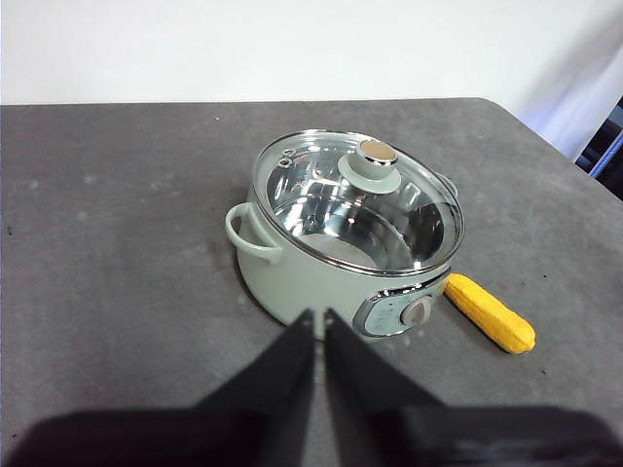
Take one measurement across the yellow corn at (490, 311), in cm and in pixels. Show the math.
Actual size ≈ 4.1 cm
Opposite edges: (480, 326), (499, 300)
Size in pixels = √((499 - 480)² + (326 - 300)²) = 32 px
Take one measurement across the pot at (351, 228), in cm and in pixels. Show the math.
Actual size ≈ 22.0 cm
Opposite edges: (248, 194), (445, 282)
Size in pixels = √((445 - 248)² + (282 - 194)²) = 216 px
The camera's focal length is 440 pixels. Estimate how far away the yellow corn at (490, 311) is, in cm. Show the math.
Distance = focal length × actual size / size in pixels = 440 × 4.1 / 32 = 56.4 cm
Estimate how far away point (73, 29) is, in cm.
64.9
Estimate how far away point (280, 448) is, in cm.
8.1
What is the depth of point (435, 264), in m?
0.433
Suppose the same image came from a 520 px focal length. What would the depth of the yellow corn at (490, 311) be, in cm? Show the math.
Distance = focal length × actual size / size in pixels = 520 × 4.1 / 32 = 66.6 cm
